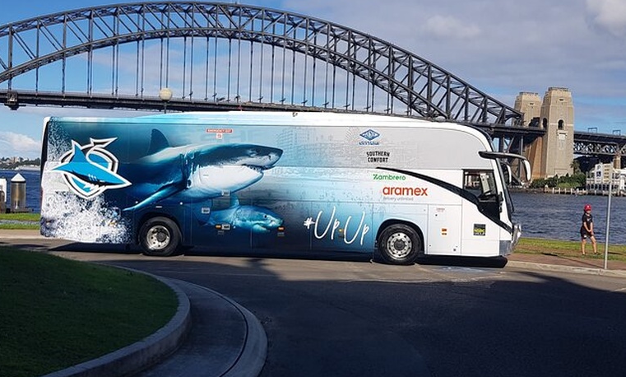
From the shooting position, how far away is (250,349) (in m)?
8.58

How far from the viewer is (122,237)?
1933cm

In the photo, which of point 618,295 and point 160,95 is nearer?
point 618,295

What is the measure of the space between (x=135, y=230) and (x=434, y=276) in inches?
321

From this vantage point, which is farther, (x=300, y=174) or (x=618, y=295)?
(x=300, y=174)

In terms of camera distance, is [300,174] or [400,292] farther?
[300,174]

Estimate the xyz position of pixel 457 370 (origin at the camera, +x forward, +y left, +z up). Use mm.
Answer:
(8288, -1662, -2083)

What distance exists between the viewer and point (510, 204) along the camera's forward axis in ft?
61.4

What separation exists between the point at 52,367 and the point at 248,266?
465 inches

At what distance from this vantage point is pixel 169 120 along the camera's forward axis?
19120 millimetres

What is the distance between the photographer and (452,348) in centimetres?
935

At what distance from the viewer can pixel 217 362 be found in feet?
26.0

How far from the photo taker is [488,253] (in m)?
18.3

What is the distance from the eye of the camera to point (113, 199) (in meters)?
19.3

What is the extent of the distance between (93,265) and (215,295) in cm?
244

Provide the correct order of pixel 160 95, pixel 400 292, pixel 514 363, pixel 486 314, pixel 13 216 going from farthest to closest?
pixel 13 216
pixel 160 95
pixel 400 292
pixel 486 314
pixel 514 363

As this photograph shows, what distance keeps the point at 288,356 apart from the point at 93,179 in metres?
12.2

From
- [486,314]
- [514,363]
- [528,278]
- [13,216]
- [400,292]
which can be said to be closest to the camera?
[514,363]

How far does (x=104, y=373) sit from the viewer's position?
6629mm

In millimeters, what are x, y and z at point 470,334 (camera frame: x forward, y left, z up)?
(10207, -2233, -2065)

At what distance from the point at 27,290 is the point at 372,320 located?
5.13 meters

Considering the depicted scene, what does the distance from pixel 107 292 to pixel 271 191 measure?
9.12m

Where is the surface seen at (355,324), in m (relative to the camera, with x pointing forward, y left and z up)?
(10.88, -0.65, -2.06)
